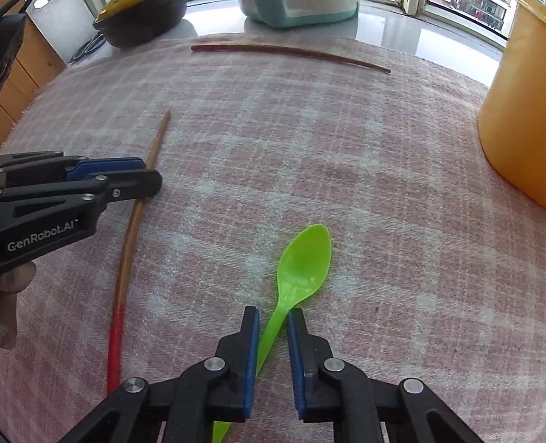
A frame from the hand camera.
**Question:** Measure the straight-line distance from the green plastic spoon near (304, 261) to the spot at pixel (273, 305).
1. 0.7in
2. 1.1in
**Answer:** 2.

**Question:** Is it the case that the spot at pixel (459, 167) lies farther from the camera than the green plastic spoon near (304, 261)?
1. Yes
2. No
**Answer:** 1.

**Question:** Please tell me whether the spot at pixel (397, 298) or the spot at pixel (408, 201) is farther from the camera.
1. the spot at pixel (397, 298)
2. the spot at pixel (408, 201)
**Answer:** 2.

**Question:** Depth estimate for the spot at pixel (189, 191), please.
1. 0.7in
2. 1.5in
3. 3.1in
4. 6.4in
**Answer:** 4.

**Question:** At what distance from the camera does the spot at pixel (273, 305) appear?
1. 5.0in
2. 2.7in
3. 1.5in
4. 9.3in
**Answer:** 1.

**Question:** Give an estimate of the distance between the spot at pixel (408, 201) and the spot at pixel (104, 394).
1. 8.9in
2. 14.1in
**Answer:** 1.

